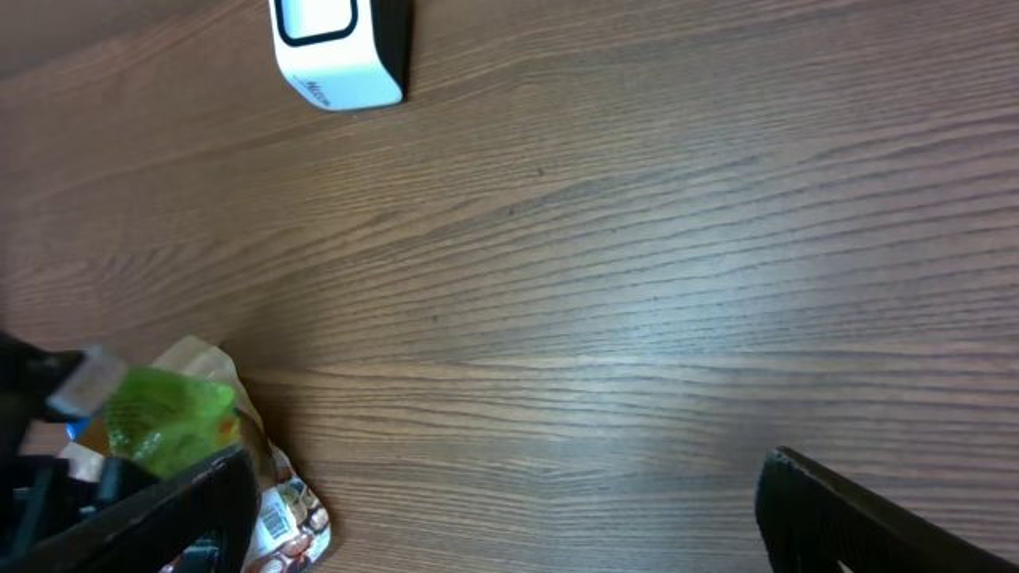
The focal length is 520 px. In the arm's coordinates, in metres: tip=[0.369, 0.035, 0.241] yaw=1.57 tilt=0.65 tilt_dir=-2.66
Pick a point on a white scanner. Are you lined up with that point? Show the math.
White scanner: at (341, 38)
Going straight down, the gripper lands at: (635, 389)
Gap right in the image ≈ -0.194 m
Gap up in the image ≈ 0.246 m
Image right, in the arm's axes = (cos(yaw), sin(yaw)) = (cos(1.57), sin(1.57)) = (0.001, 1.000)
Image up, in the arm's axes = (-sin(yaw), cos(yaw)) = (-1.000, 0.001)
Move = gap right × image right + gap up × image up = -0.194 × (0.001, 1.000) + 0.246 × (-1.000, 0.001) = (-0.246, -0.194) m
Goal = tip + move = (0.369, 0.035) + (-0.246, -0.194) = (0.123, -0.159) m
Distance to move = √((-0.246)² + (-0.194)²) = 0.313 m
Lined up (within 0.02 m)? 0.313 ≥ 0.02, so no
